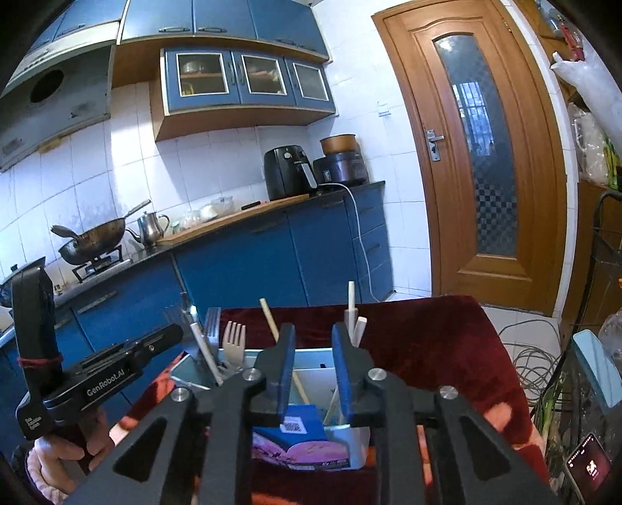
Estimate how far the point at (435, 361) lies from the red cloth at (428, 337) in the physical scene.
(1) 2.1 inches
(2) 3.6 inches
1
distance camera the air fryer at (286, 173)
(1) 45.1 inches
(2) 180.5 inches
(3) 90.2 inches
(4) 361.3 inches
1
Which is at a greater distance from the camera, the forks at (233, 337) or the red cloth at (428, 337)?
(1) the forks
(2) the red cloth
2
Please report the distance between the lens and the point at (360, 185).
(1) 15.5 inches
(2) 22.9 inches
(3) 33.6 inches
(4) 49.4 inches
4
If I'm looking through this camera, how far away is the point at (181, 188)?
(1) 24.1 inches
(2) 42.2 inches
2
